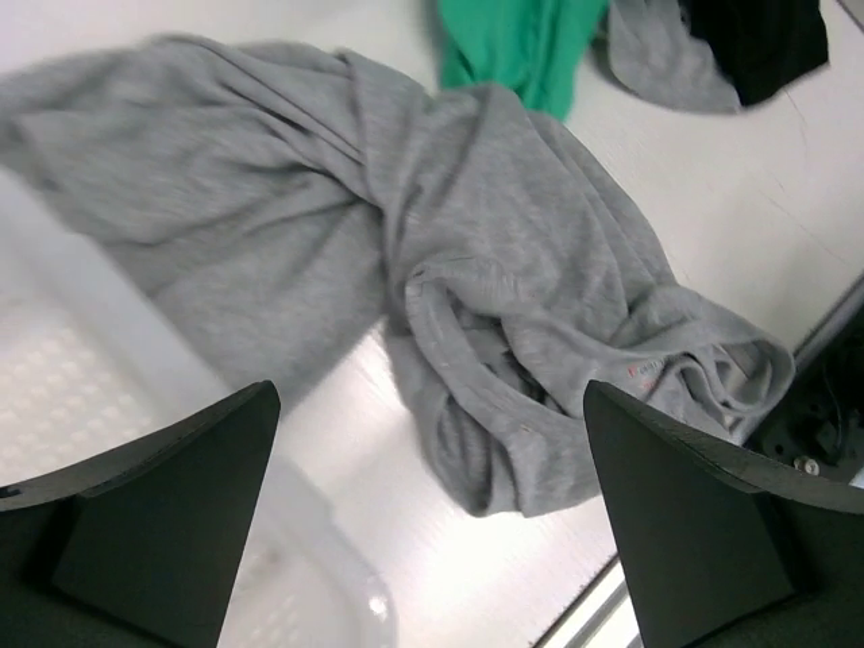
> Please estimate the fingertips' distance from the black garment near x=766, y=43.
roughly 38.4 cm
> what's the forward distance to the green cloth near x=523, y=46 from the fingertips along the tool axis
25.7 cm from the fingertips.
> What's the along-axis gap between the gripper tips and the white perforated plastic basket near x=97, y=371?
Around 7.7 cm forward.
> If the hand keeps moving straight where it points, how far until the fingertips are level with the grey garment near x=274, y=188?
Approximately 16.6 cm.
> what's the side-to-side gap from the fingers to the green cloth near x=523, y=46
I'd say 5.5 cm to the right.
